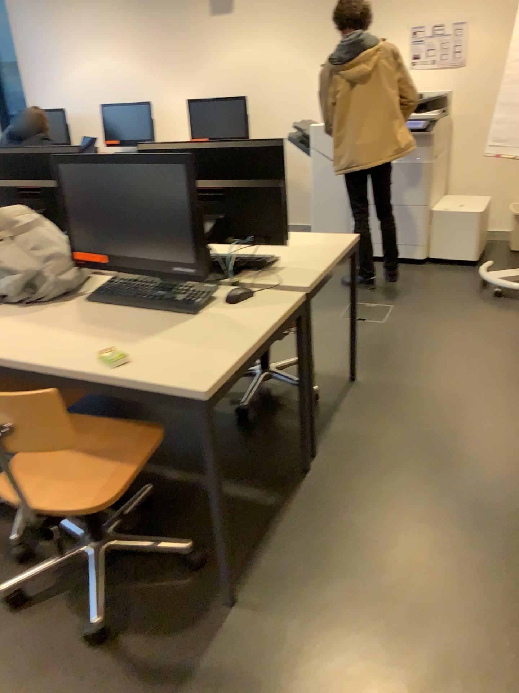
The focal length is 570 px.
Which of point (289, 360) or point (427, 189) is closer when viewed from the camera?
point (289, 360)

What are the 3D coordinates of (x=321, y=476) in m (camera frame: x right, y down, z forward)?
(0.24, 0.53, 2.20)

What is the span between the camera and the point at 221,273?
214 cm

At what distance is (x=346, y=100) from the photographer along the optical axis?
11.3ft

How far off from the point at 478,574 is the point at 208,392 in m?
1.02

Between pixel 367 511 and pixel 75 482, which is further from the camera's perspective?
pixel 367 511

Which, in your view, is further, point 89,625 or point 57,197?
point 57,197

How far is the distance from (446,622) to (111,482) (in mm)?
1005

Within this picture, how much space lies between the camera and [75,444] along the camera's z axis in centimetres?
162

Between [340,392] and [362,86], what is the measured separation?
1.88 metres

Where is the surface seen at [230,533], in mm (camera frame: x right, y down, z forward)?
(-97, 657, 1943)

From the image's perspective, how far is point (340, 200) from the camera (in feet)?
15.1

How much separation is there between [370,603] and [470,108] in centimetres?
408

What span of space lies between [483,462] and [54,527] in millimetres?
1591

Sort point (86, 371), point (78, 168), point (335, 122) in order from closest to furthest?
point (86, 371), point (78, 168), point (335, 122)

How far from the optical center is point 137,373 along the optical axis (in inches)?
59.4

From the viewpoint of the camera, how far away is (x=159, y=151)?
1814 millimetres

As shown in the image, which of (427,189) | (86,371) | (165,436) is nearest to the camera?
(86,371)

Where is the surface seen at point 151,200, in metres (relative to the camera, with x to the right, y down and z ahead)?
(-0.35, -0.45, 1.85)

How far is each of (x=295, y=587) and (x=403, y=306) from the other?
7.61ft

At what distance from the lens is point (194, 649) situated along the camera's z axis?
157cm

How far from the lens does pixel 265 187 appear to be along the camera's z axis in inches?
83.7

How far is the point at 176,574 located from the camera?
181 centimetres
